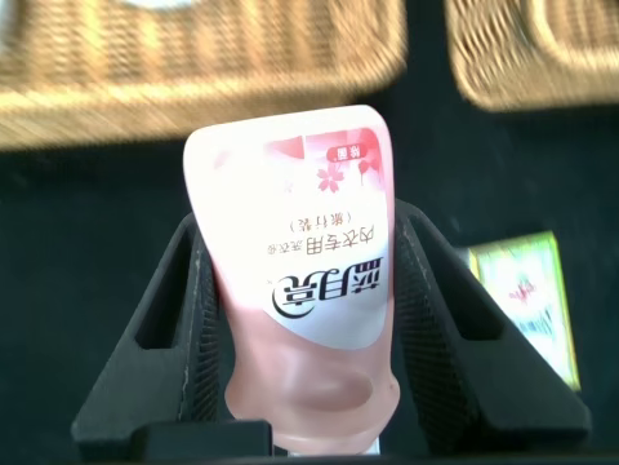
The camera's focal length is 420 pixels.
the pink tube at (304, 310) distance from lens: 4.1 inches
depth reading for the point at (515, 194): 11.5 inches
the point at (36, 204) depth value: 8.1 inches
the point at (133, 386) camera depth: 2.7 inches
